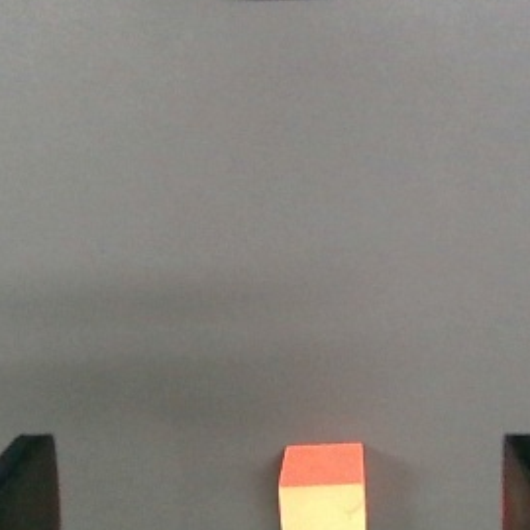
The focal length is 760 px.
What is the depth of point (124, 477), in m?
0.612
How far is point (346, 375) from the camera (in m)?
0.588
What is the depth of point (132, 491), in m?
0.614
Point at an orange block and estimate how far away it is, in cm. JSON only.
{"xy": [320, 476], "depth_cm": 55.6}
